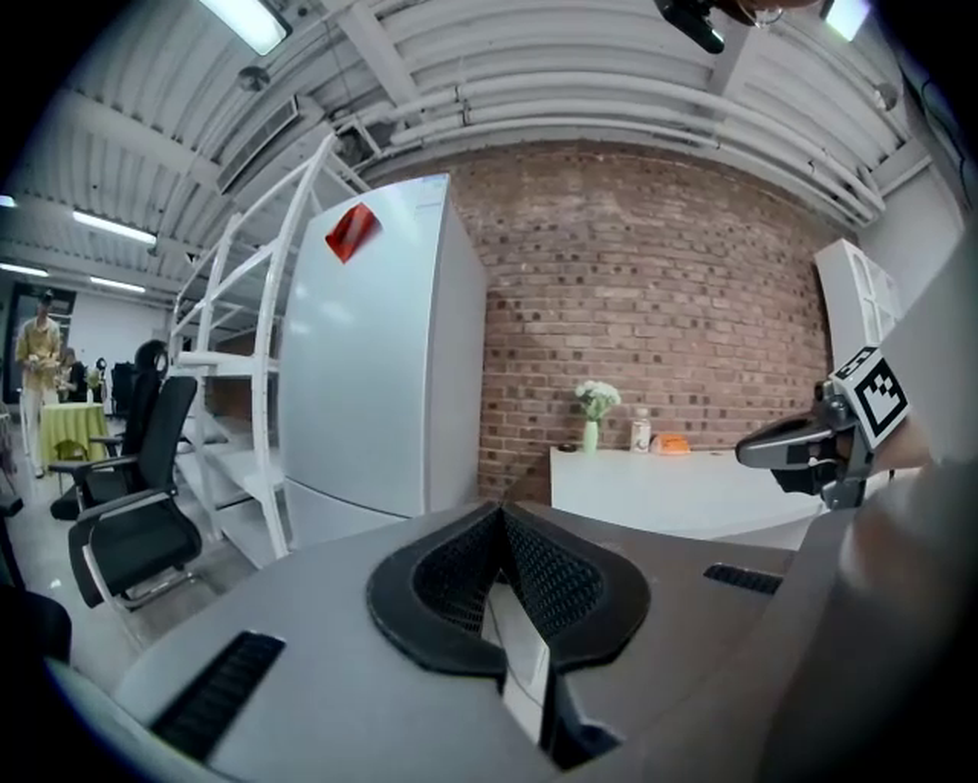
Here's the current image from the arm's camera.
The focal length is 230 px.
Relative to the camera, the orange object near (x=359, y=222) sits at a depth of 47.3 centimetres.
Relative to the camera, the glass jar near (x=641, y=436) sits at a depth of 81.4 centimetres.
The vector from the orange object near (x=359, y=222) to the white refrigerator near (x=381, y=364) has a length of 39.3 centimetres.
